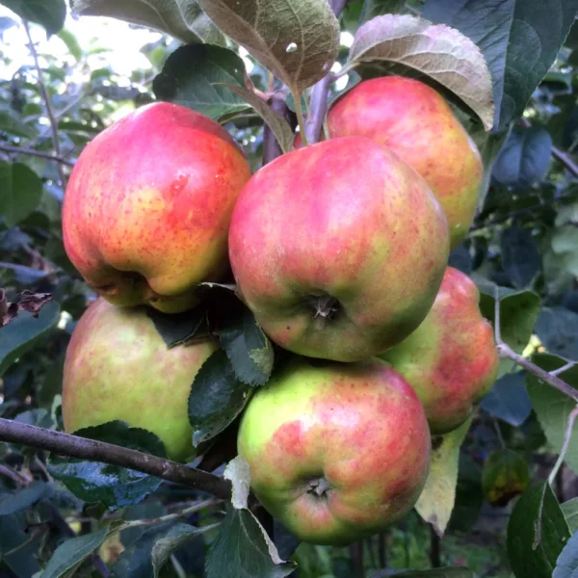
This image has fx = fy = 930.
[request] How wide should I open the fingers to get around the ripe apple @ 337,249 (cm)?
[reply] 7.3 centimeters
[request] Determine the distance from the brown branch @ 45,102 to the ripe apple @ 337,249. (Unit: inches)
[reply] 13.7 inches
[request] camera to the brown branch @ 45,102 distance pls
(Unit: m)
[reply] 0.583 meters
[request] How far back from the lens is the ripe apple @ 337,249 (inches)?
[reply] 11.6 inches
